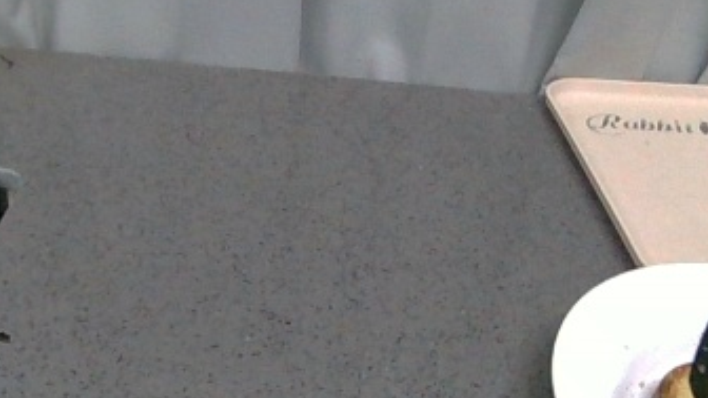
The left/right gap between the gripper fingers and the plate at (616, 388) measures 163mm to the right.
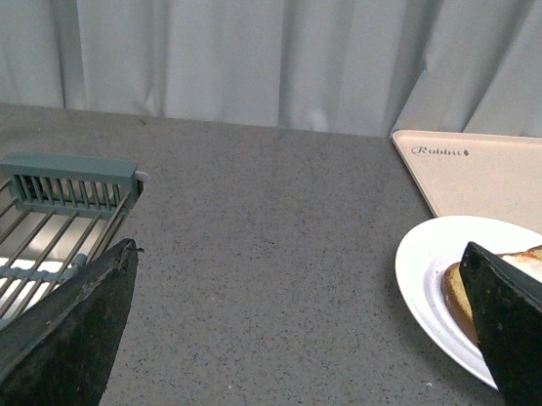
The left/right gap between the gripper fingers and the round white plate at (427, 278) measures 164mm to the right.
